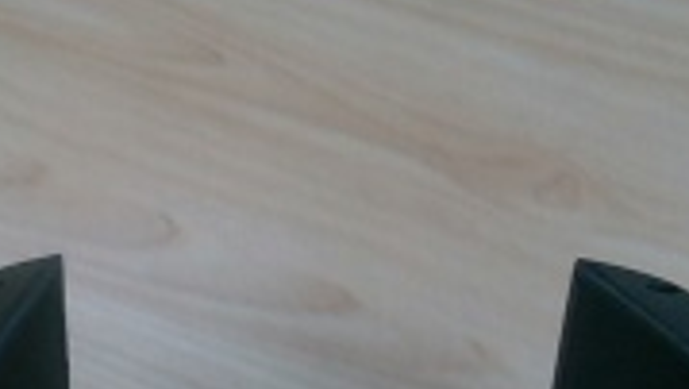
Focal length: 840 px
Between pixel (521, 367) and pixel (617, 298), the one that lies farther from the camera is pixel (521, 367).
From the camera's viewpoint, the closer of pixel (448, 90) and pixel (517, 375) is pixel (517, 375).
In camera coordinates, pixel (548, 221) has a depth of 23.2 cm.
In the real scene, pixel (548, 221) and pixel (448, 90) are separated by 5.2 cm, point to point.
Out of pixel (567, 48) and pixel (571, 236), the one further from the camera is pixel (567, 48).
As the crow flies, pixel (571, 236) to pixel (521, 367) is 4.3 cm.
